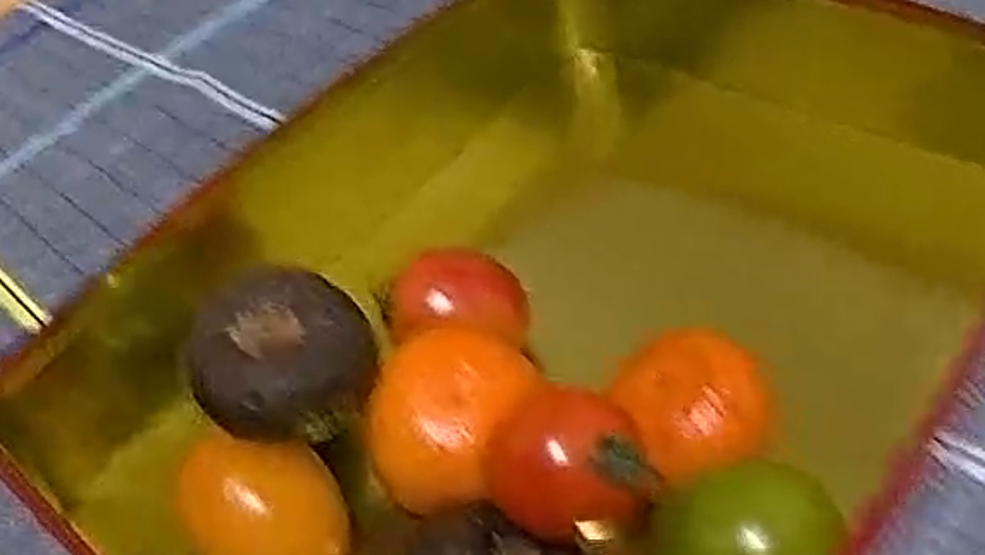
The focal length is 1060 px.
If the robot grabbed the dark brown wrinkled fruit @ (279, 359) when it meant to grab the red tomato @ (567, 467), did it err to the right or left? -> left
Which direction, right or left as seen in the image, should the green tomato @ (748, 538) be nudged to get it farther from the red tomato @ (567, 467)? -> right
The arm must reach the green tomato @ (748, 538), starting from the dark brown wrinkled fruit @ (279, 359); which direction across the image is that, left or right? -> right
